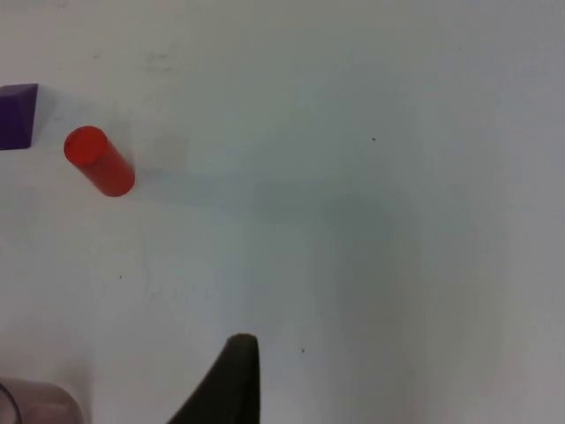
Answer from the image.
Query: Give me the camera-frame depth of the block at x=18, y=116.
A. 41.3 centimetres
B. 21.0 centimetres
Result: A
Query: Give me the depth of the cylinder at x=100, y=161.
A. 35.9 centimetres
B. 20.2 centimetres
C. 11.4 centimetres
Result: A
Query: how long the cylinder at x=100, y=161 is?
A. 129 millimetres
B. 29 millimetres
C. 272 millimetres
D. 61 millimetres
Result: D
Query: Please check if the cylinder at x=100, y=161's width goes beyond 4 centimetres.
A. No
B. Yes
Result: A
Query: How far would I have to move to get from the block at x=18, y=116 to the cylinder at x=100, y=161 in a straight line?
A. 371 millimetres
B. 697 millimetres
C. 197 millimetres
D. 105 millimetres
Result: D
